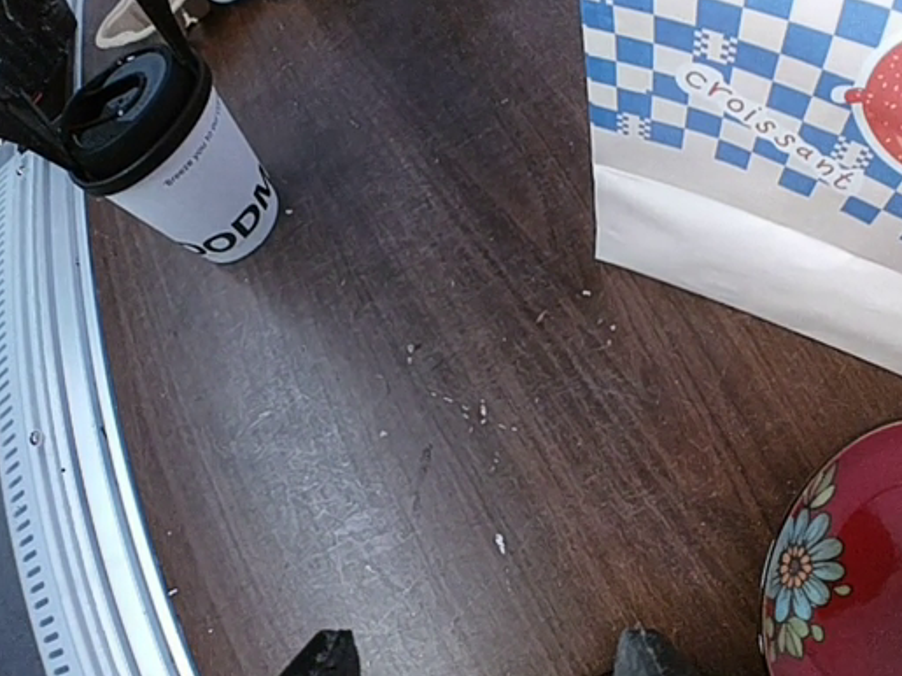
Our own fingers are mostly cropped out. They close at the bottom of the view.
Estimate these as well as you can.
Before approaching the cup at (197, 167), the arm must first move 138 millimeters left and 63 millimeters up.
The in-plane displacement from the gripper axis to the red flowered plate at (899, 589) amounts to 188 millimeters right and 95 millimeters down.
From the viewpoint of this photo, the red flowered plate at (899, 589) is 205 millimeters away.
